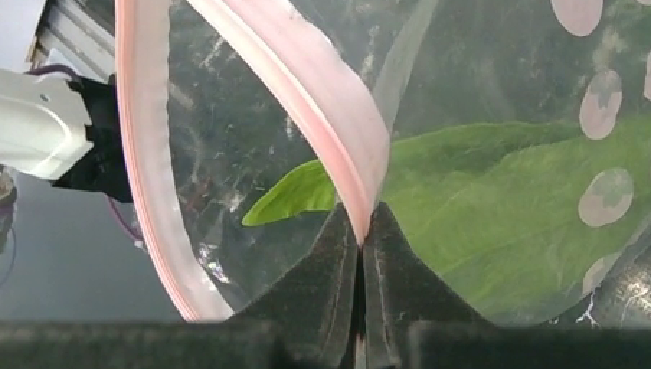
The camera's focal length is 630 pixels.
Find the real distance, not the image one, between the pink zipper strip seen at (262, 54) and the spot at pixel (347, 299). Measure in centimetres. about 4.7 cm
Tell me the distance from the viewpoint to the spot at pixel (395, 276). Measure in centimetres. about 9.8 cm
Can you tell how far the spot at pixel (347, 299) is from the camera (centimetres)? about 9.3 cm
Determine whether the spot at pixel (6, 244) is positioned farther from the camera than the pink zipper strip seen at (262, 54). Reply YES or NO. YES
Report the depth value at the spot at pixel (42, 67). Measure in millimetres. about 785 mm
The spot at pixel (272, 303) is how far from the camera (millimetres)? about 89 mm
